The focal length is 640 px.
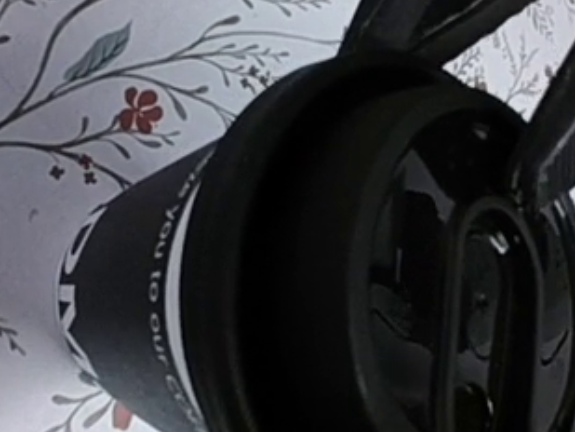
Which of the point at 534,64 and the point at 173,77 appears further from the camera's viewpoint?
the point at 534,64

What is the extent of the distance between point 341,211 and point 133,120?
13.0 cm

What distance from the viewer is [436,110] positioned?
0.087m

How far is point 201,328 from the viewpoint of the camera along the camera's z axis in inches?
2.96

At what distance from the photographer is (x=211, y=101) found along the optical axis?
0.208 meters

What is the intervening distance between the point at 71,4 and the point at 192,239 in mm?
130

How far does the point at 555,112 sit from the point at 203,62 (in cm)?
14.0

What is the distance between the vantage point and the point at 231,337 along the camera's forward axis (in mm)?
74

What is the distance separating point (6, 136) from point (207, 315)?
11.9 centimetres

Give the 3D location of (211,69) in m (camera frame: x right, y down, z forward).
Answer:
(-0.026, -0.048, 0.209)

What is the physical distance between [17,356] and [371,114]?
12.8 cm

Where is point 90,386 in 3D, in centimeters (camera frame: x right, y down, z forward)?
(-5.8, 4.9, 17.6)

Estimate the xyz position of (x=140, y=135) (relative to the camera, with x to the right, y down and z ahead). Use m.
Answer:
(-0.046, -0.024, 0.192)

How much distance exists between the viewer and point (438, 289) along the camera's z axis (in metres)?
0.084

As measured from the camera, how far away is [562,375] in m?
0.103

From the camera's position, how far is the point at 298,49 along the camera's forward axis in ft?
0.762

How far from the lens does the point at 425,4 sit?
117mm

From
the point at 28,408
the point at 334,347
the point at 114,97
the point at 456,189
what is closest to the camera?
the point at 334,347

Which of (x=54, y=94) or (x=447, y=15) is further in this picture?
(x=54, y=94)

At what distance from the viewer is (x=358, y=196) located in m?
0.076

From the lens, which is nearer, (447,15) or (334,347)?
(334,347)

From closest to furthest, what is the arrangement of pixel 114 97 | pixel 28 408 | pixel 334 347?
pixel 334 347
pixel 28 408
pixel 114 97

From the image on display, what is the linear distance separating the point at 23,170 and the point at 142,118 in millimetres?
42
